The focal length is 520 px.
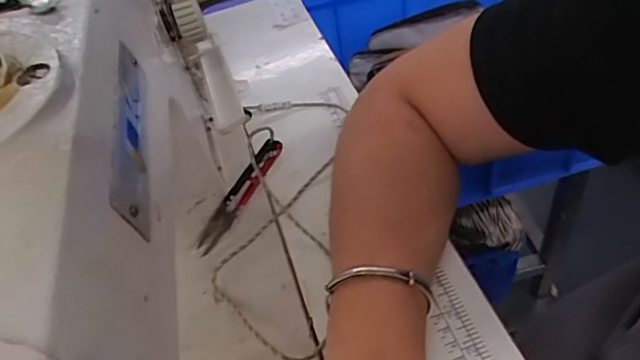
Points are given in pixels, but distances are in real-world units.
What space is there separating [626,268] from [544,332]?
105 millimetres

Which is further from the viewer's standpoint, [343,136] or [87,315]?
[343,136]

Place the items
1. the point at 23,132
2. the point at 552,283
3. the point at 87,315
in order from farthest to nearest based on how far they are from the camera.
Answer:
the point at 552,283
the point at 23,132
the point at 87,315

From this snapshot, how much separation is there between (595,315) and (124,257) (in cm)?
44.9

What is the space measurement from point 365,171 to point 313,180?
108 mm

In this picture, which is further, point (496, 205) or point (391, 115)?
point (496, 205)

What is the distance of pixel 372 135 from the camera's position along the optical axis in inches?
13.30

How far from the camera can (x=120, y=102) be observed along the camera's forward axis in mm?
205

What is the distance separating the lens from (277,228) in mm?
397

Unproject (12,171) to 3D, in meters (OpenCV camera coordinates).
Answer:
(-0.087, -0.002, 0.146)

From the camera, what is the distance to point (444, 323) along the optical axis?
0.329 meters

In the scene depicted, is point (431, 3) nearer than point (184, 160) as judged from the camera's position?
No

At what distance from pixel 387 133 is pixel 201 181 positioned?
13.8cm

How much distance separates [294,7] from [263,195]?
0.298 m

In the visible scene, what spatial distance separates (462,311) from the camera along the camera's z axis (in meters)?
0.334

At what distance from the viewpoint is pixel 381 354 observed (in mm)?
268

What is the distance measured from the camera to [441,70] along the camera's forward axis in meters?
0.349

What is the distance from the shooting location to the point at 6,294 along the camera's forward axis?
12.0cm

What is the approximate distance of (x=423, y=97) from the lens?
1.161 ft

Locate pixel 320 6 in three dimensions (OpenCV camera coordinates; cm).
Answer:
(0.1, -26.3, 78.8)

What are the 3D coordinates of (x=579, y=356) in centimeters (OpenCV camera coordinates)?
(22.3, 15.2, 44.6)

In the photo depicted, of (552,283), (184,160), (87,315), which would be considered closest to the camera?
(87,315)

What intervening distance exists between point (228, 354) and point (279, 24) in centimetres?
39.3
